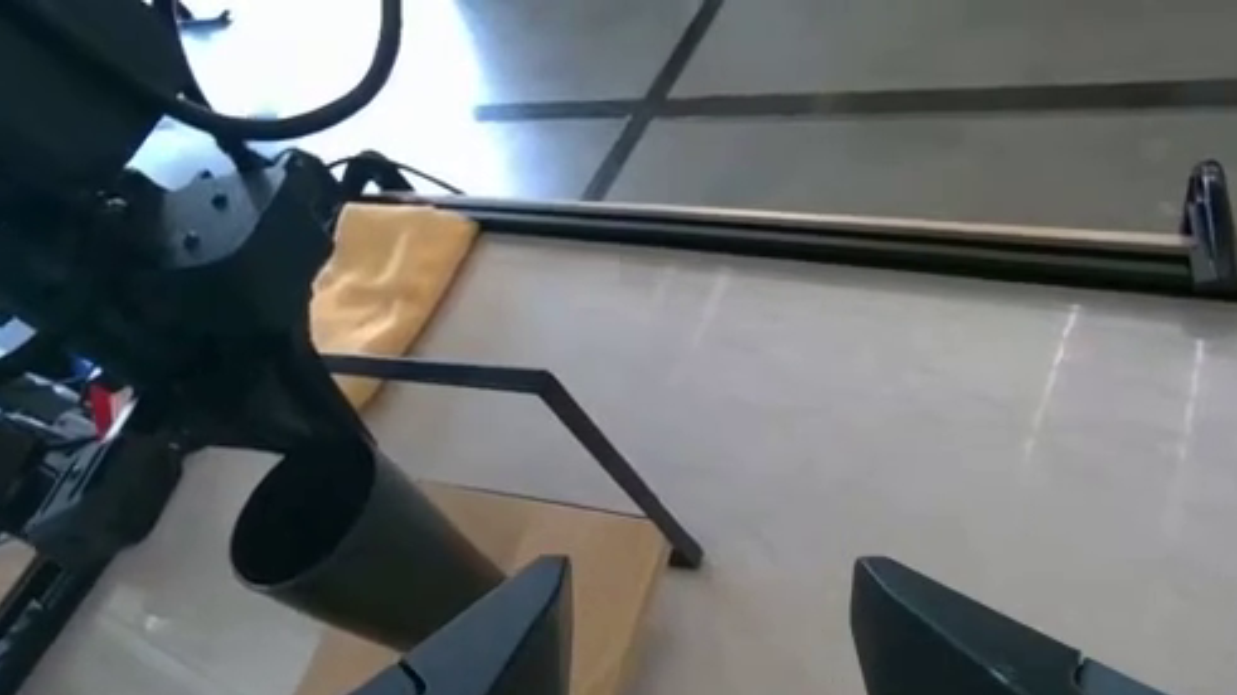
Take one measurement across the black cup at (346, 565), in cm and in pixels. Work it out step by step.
Actual span ≈ 6.7 cm
Opposite edges: (302, 610), (419, 493)
Span in pixels = √((419 - 302)² + (610 - 493)²) = 165 px
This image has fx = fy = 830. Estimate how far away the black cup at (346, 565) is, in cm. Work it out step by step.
Depth = focal length · actual span / span in pixels = 830 · 6.7 / 165 = 33.7 cm
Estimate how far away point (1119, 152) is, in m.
1.60
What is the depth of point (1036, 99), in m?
1.76
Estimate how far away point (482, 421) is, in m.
0.59
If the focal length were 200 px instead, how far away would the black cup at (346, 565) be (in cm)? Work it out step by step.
Depth = focal length · actual span / span in pixels = 200 · 6.7 / 165 = 8.1 cm
